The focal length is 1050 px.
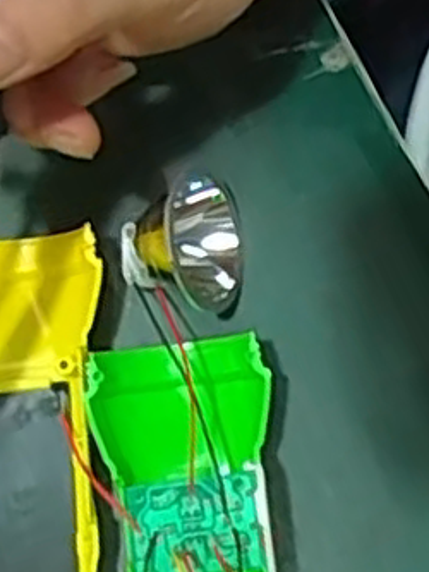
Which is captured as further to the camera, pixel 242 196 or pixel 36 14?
pixel 242 196

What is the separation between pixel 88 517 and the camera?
12.28 inches

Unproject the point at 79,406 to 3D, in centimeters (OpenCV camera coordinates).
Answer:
(-4.0, 3.5, 31.7)

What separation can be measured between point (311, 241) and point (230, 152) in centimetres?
4.0

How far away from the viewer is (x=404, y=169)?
1.139 ft

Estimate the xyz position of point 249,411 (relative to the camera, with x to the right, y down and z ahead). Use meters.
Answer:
(0.011, 0.037, 0.323)

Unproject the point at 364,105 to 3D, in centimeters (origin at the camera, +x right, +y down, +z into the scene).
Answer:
(5.1, -6.1, 35.0)

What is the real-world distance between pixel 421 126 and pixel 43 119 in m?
0.218

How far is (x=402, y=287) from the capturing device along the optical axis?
0.337m

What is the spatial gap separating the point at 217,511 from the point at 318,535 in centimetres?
4.0

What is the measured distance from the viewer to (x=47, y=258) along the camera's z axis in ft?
1.097

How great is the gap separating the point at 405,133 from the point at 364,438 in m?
0.171

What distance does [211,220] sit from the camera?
1.077 feet

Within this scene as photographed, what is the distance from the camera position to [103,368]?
31.9cm

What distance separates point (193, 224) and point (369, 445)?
87 mm

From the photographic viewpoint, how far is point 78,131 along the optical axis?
277mm

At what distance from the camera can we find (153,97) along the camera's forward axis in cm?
34.7

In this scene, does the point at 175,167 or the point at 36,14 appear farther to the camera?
the point at 175,167

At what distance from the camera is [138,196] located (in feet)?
1.125

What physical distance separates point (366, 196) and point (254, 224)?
0.125 ft
